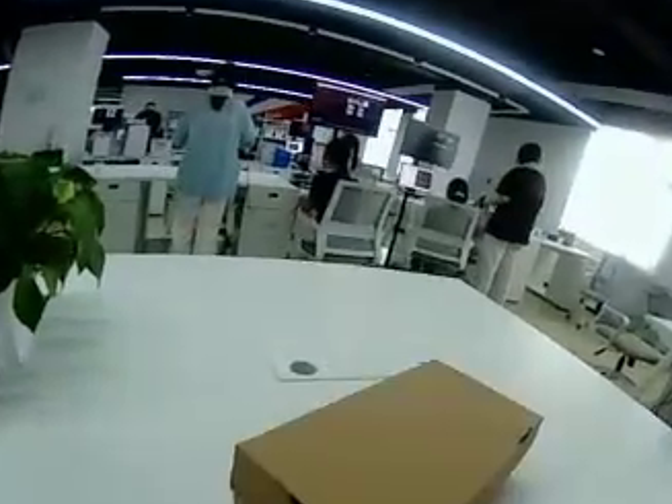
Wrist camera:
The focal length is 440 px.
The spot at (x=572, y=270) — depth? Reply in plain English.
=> From where the picture was taken, the spot at (x=572, y=270) is about 4.132 m away.
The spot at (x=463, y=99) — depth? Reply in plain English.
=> From where the picture was taken, the spot at (x=463, y=99) is about 5.634 m away.
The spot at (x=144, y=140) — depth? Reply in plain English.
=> From where the picture was taken, the spot at (x=144, y=140) is about 4.831 m away.
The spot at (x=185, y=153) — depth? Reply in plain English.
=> From where the picture was taken, the spot at (x=185, y=153) is about 2.651 m away.
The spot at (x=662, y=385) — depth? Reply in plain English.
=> From where the picture was taken, the spot at (x=662, y=385) is about 1.799 m away.
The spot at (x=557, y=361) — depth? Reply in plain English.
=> From where the picture was taken, the spot at (x=557, y=361) is about 0.847 m away.
